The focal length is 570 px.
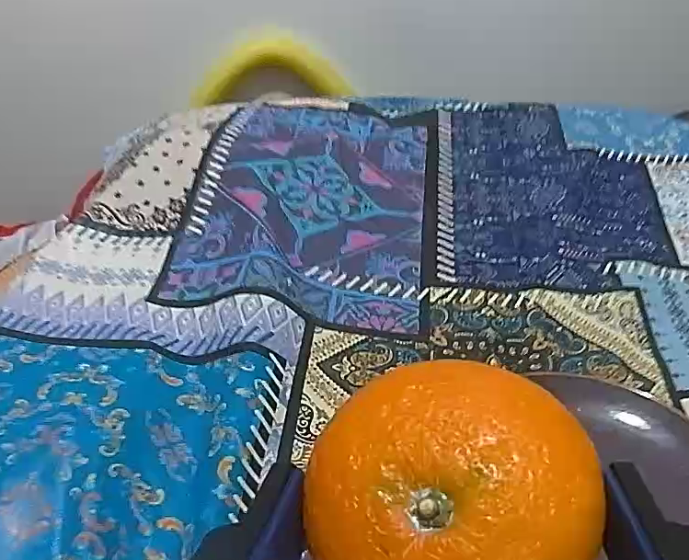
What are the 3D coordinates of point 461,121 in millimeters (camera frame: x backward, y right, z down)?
(-564, 116, -166)

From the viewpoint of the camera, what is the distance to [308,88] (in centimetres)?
122.9

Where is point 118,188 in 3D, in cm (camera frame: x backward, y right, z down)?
(-44.1, -19.0, -7.7)

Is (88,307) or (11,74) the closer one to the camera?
(88,307)

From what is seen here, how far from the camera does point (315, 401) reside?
0.32 m

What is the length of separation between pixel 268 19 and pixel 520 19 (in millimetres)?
571

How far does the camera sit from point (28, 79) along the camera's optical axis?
1124mm

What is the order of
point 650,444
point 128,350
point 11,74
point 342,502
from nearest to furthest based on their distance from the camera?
point 342,502
point 650,444
point 128,350
point 11,74

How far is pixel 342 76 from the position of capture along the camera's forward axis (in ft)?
4.07

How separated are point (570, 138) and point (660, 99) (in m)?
1.07

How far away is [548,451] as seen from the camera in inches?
3.67

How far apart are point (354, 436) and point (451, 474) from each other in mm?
20

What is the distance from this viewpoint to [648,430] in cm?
26.7

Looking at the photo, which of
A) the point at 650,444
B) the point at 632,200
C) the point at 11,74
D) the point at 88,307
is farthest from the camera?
the point at 11,74

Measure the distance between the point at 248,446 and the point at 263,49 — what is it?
3.519ft

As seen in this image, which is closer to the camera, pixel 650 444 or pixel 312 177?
pixel 650 444

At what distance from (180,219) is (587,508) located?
390mm

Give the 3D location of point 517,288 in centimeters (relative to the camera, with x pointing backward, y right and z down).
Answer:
(-39.7, 12.5, 0.5)

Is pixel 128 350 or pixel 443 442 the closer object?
pixel 443 442

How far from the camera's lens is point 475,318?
37.3 centimetres

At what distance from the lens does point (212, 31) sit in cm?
114.1

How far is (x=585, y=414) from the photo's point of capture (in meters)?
0.28

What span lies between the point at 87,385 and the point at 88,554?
4.13 inches
